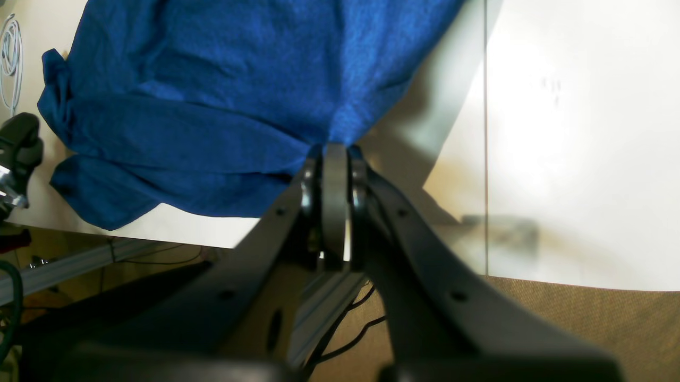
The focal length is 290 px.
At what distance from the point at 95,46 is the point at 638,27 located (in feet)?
1.49

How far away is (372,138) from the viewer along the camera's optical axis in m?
0.22

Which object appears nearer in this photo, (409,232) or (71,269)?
(409,232)

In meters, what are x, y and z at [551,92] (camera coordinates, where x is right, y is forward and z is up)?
(0.123, 0.168, 0.057)

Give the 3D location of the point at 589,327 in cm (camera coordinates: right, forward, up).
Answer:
(69.4, 79.7, -37.9)

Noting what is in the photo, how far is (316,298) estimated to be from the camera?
0.35m

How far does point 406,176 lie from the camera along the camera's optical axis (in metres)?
0.22

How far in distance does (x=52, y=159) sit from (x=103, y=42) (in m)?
0.27

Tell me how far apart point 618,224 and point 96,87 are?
47.1cm

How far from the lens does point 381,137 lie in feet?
0.71

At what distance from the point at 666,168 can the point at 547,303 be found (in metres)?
0.87

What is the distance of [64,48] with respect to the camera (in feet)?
1.23

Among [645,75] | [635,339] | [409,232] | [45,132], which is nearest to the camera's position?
[409,232]

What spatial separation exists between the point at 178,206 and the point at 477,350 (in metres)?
0.30

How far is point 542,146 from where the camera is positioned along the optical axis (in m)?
0.18

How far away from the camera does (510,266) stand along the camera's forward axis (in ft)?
0.65

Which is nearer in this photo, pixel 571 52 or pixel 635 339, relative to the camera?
pixel 571 52

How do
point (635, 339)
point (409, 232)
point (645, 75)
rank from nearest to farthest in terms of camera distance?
1. point (409, 232)
2. point (645, 75)
3. point (635, 339)

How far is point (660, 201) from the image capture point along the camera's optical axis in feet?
0.52

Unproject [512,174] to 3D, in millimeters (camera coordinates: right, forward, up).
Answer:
(111, 186, 11)

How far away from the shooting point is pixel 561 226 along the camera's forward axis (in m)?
0.18

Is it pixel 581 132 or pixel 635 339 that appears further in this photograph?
pixel 635 339
